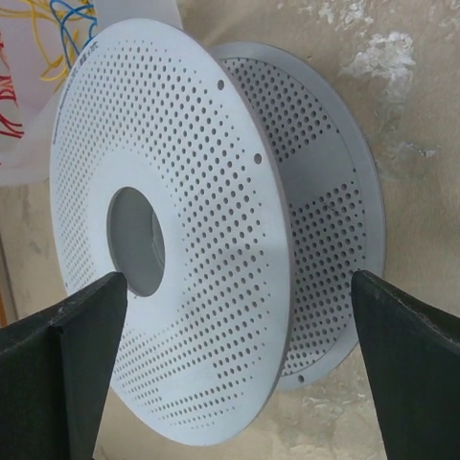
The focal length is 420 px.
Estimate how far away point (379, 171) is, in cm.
17.6
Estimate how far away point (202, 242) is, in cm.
16.1
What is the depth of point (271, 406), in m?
0.247
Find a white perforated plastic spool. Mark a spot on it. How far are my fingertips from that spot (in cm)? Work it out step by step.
Where the fingertips would meet: pixel (238, 279), depth ≈ 15.0 cm
White perforated plastic spool: pixel (329, 176), depth ≈ 19.2 cm
Forward = object depth − fingertip depth = 19.2 − 15.0 = 4.2 cm
Right of the fingertips ≈ 4.2 cm
Down from the fingertips ≈ -4.3 cm
Total distance = √(forward² + right² + down²) = √(4.2² + 4.2² + (-4.3)²) = 7.3 cm
